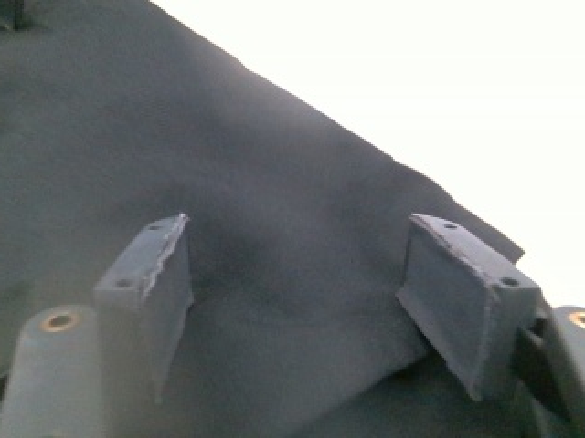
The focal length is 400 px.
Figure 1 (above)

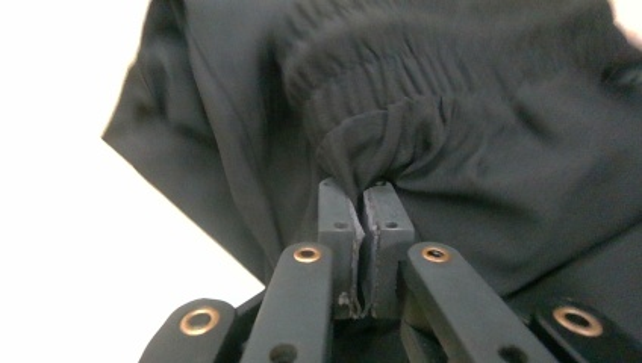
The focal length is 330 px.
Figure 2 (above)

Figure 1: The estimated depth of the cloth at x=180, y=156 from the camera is 6 inches.
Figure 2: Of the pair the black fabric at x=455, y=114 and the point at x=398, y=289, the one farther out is the black fabric at x=455, y=114.
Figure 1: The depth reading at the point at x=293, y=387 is 4 inches.
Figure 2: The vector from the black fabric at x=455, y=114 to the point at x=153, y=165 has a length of 5 inches.
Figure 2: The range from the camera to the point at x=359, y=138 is 4 inches.
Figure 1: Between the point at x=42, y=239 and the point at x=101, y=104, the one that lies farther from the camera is the point at x=101, y=104.
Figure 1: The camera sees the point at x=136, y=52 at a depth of 7 inches.
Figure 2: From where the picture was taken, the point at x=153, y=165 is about 6 inches away.
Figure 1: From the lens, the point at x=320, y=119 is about 6 inches away.
